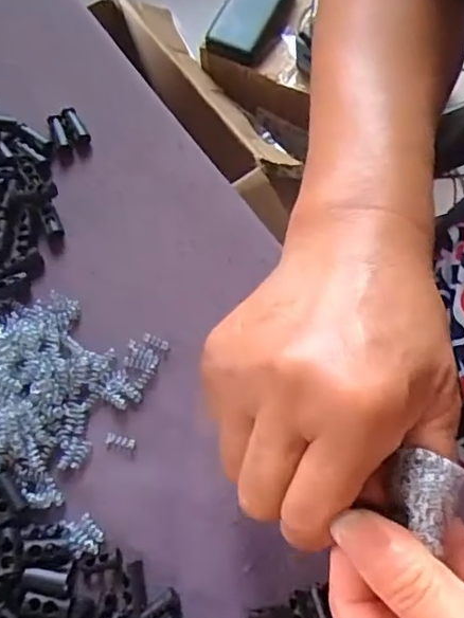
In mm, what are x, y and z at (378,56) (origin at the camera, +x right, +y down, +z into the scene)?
(65, -112, 265)

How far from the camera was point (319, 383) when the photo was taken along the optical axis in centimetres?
18.1

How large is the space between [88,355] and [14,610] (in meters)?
0.110

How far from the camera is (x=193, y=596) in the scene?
9.64 inches

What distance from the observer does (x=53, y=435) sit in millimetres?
271

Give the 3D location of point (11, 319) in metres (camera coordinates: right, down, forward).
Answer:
(-0.109, 0.005, 0.294)

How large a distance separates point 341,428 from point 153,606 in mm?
124

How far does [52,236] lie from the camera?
1.023 feet

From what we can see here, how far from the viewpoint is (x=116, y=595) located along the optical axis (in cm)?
24.5

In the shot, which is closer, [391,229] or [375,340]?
[375,340]

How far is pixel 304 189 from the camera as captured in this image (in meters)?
0.249

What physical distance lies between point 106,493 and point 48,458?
0.103 ft

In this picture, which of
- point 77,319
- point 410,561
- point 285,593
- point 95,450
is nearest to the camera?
point 410,561

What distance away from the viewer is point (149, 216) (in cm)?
31.5

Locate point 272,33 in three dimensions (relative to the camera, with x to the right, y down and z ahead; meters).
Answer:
(0.057, -0.388, 0.837)

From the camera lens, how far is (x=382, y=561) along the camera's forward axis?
18.3 centimetres

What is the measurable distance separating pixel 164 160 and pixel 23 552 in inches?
8.13

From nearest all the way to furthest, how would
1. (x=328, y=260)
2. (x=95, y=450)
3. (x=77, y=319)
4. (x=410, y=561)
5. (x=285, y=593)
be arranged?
(x=410, y=561) → (x=328, y=260) → (x=285, y=593) → (x=95, y=450) → (x=77, y=319)

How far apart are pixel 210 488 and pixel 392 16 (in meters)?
0.226

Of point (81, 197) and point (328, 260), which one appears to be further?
point (81, 197)

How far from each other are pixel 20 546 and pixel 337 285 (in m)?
0.164

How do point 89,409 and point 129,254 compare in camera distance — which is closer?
point 89,409

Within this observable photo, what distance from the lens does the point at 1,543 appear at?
0.793 ft
